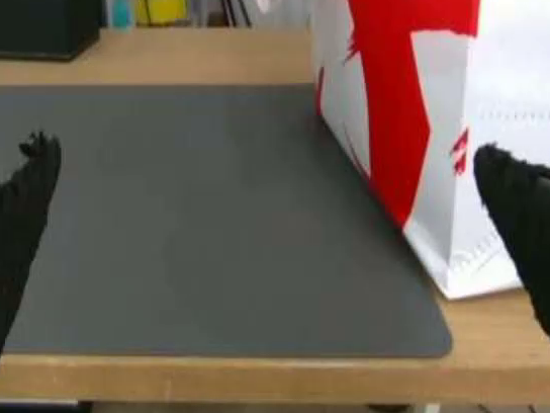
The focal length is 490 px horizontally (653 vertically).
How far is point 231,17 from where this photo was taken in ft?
9.002

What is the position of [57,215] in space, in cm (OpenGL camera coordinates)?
(-18.4, -0.6, -40.0)

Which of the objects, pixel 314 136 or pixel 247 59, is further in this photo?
pixel 247 59

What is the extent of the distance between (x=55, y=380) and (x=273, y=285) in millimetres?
150

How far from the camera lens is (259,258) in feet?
1.223

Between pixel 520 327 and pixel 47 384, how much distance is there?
300 mm

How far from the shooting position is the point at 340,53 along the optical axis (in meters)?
0.375

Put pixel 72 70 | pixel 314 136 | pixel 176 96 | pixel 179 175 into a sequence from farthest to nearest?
1. pixel 72 70
2. pixel 176 96
3. pixel 314 136
4. pixel 179 175

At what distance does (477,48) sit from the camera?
0.291 metres

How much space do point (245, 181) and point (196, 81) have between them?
0.227 metres

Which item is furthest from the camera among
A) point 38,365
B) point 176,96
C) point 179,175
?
point 176,96

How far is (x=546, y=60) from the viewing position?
297 millimetres

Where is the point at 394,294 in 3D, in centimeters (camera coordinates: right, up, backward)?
(8.1, -4.4, -35.0)

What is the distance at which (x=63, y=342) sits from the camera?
0.989 ft

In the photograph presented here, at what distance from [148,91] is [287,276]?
13.23 inches

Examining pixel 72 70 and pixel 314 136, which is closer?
pixel 314 136

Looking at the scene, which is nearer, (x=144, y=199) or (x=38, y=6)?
(x=144, y=199)

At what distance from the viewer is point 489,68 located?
29.5 cm

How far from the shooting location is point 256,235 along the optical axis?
39.4 cm

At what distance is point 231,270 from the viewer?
362 mm

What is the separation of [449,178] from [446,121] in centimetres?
2.7

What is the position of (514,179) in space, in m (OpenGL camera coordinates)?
(0.051, 0.005, -0.111)

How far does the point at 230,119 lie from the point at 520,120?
0.317 metres
